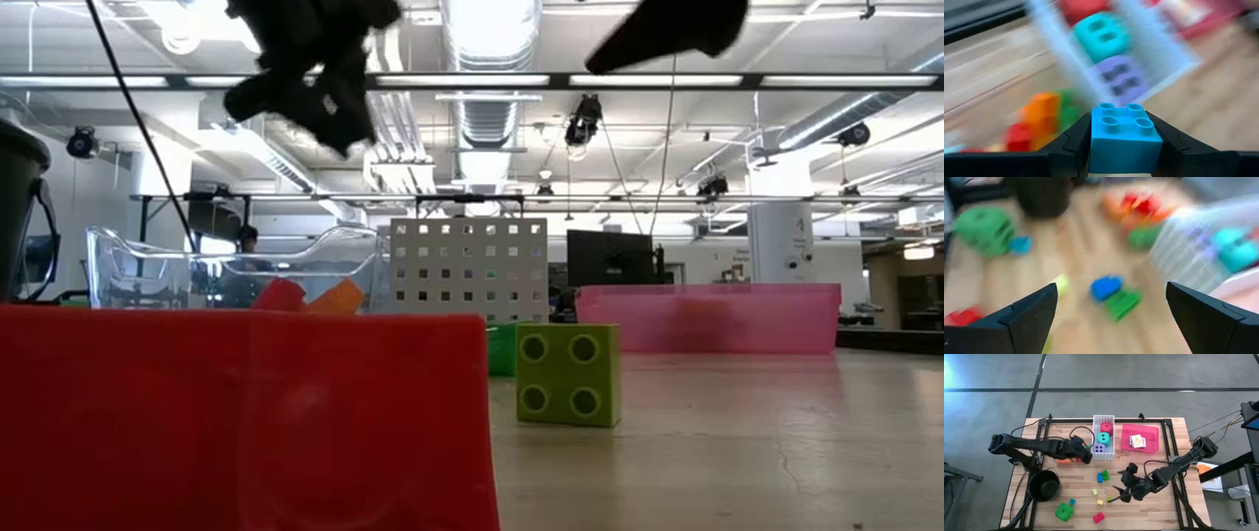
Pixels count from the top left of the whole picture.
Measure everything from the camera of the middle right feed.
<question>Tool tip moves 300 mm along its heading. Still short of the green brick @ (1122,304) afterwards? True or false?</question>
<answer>false</answer>
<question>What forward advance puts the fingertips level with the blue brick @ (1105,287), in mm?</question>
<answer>approximately 166 mm</answer>
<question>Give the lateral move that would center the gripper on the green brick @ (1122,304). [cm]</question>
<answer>right: 2.6 cm</answer>
